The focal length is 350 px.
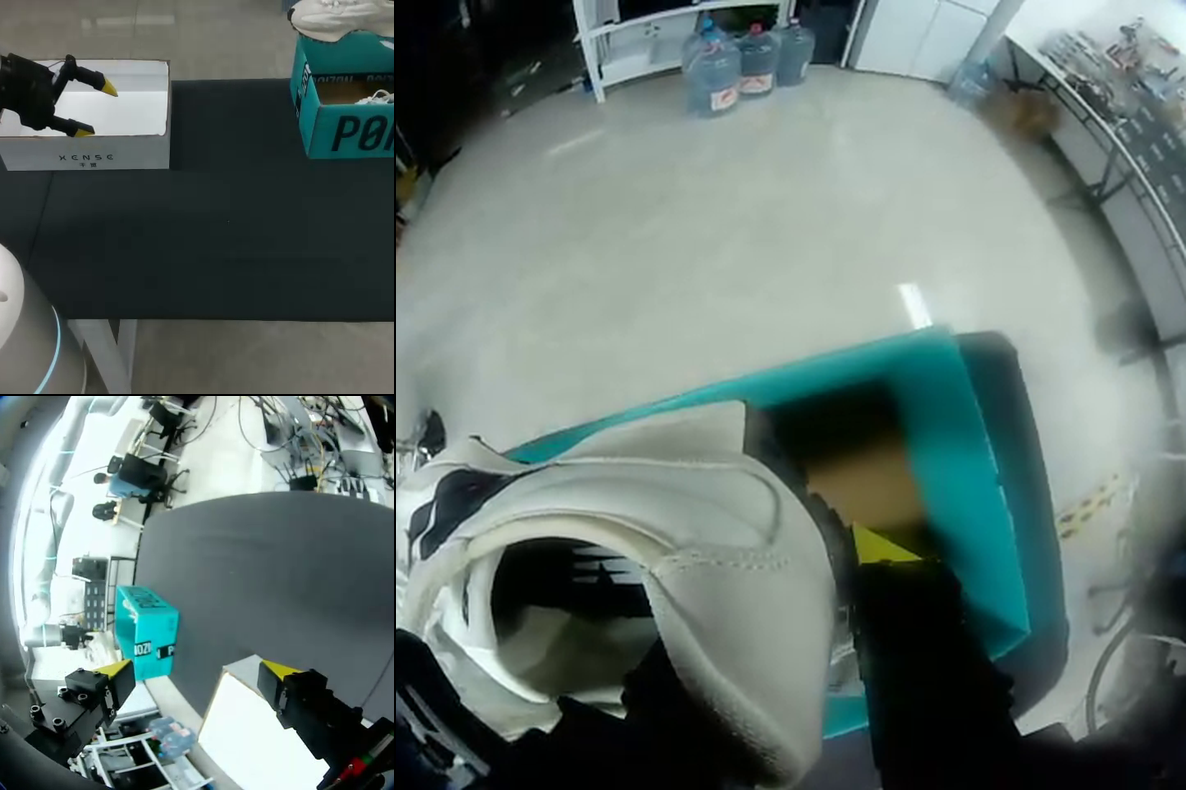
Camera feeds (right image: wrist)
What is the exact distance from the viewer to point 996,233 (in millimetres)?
1404

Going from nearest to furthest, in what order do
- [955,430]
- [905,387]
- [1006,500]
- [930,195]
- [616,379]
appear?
1. [1006,500]
2. [955,430]
3. [905,387]
4. [616,379]
5. [930,195]

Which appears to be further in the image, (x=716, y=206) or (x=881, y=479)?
(x=716, y=206)

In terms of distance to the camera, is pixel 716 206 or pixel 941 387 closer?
pixel 941 387

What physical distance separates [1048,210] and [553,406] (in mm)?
2787

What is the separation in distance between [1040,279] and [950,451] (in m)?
1.722

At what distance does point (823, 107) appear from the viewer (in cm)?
145.5

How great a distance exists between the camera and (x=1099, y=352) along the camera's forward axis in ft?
4.420

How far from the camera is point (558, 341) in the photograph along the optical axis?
3.658ft

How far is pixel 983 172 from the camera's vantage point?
1.491 metres

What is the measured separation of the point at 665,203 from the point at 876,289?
972mm

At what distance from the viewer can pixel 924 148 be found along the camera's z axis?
1469 mm

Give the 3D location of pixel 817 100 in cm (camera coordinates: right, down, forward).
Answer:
(10.3, -169.0, 146.4)

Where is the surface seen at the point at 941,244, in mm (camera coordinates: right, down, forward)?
(661, -684, 1350)

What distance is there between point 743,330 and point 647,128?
134.6 cm

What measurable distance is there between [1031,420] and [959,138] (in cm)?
209.8

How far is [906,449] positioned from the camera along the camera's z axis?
36.4 centimetres

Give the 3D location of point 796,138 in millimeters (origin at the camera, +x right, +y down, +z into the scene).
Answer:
(-5, -1271, 1387)

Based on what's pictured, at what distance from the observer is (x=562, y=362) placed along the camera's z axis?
43.47 inches

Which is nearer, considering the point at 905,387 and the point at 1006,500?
the point at 1006,500

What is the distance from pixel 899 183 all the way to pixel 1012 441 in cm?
149.4

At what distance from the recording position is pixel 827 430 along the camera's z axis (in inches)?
14.30

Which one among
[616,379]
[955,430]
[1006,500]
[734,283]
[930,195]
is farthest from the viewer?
[930,195]
